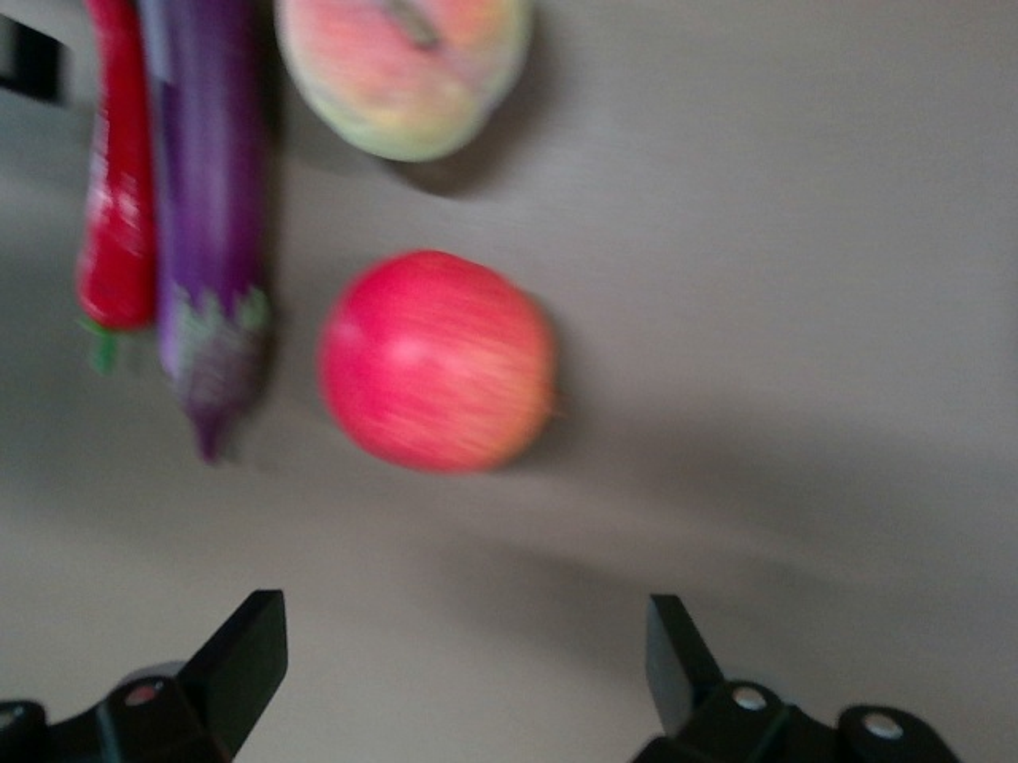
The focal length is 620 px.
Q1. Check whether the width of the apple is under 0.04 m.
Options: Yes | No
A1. No

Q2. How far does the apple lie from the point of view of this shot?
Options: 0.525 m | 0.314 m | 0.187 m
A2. 0.187 m

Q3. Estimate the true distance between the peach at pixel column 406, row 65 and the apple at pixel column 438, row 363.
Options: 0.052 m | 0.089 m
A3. 0.089 m

